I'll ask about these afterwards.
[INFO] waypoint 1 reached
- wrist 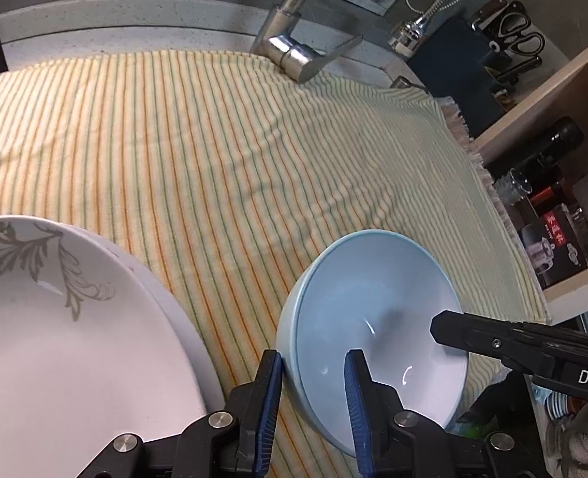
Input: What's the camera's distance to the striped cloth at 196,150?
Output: 233 mm
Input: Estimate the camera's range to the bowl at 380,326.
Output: 167 mm
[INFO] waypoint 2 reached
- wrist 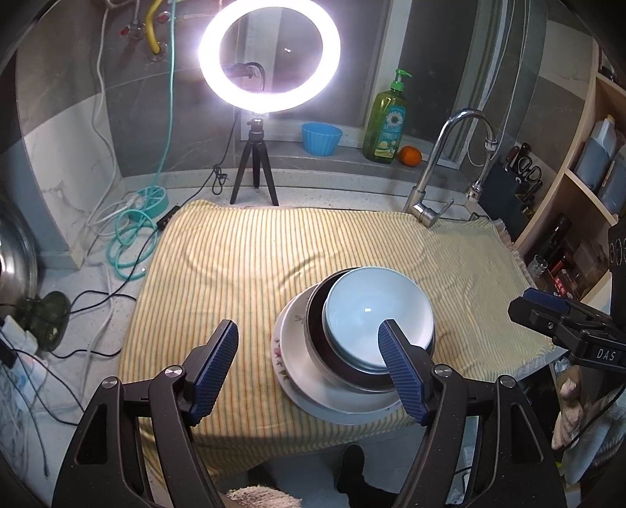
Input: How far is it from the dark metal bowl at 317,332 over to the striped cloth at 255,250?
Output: 235 mm
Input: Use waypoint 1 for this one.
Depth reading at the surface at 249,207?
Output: 232 mm
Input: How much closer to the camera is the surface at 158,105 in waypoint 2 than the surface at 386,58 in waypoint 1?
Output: 165 mm
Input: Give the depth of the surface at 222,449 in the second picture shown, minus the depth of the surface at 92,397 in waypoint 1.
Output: 106 mm
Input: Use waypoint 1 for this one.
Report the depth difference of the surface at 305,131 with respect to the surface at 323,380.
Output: 171 mm
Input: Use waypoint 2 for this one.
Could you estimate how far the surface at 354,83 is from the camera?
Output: 553 mm
